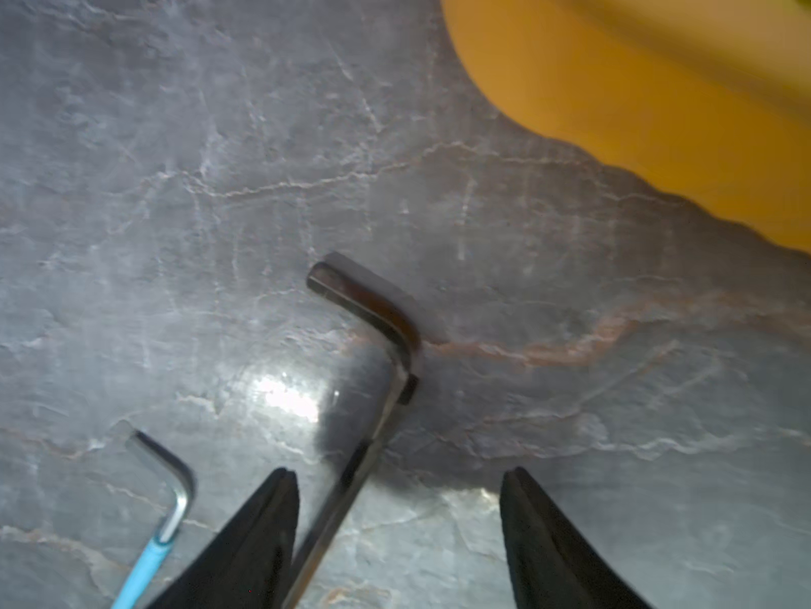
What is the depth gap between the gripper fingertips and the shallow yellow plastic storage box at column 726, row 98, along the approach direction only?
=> About 3.7 centimetres.
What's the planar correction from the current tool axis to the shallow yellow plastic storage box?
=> Right 8.4 centimetres and up 9.2 centimetres.
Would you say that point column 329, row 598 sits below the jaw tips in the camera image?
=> Yes.
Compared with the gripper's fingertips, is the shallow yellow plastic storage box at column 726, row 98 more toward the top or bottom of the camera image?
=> Top.
